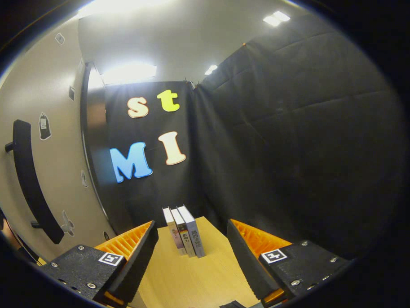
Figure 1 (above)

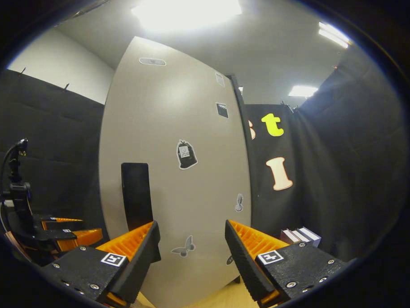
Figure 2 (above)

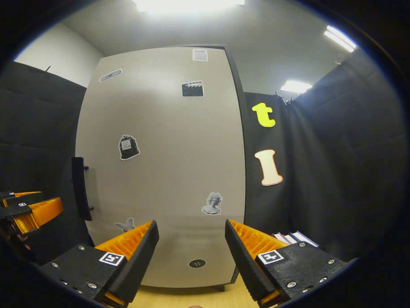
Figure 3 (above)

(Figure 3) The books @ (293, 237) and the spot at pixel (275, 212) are 492 mm apart.
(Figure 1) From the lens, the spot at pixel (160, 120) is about 1141 mm away.
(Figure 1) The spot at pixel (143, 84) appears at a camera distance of 1209 mm.
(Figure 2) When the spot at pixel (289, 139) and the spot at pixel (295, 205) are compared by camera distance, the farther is the spot at pixel (289, 139).
